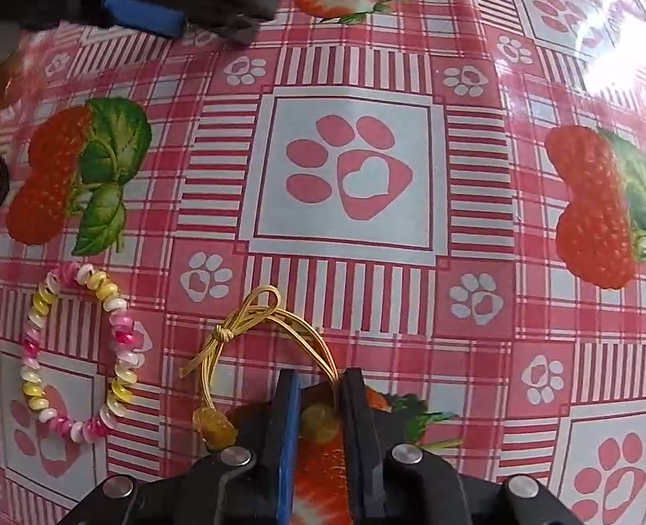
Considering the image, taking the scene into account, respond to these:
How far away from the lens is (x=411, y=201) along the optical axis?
0.137 m

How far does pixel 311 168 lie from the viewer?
0.142 metres

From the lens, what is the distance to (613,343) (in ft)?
0.402

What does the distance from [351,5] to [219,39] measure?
0.067m

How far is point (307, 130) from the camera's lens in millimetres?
146

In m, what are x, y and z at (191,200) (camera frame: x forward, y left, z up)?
(0.142, 0.051, 0.025)

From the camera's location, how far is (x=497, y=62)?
5.91 inches

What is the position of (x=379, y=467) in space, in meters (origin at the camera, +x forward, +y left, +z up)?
(0.069, -0.011, -0.041)

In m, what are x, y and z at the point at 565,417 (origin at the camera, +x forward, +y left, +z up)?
(0.118, -0.095, -0.058)

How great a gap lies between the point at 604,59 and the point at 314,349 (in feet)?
0.731

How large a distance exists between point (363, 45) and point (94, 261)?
0.150m

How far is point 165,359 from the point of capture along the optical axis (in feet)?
0.427

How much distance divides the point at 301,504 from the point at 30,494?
5.42 inches

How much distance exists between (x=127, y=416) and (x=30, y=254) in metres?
0.091

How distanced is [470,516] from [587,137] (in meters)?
0.168

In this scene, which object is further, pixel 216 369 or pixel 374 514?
pixel 216 369

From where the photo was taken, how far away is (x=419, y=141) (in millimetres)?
143

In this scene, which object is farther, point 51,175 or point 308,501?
point 51,175

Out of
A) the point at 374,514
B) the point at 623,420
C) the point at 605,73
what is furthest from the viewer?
the point at 605,73

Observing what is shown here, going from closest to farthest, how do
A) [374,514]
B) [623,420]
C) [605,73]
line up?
[374,514]
[623,420]
[605,73]

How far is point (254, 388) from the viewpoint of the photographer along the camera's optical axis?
12.6 cm

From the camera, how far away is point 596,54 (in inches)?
6.04

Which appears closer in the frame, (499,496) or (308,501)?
(499,496)
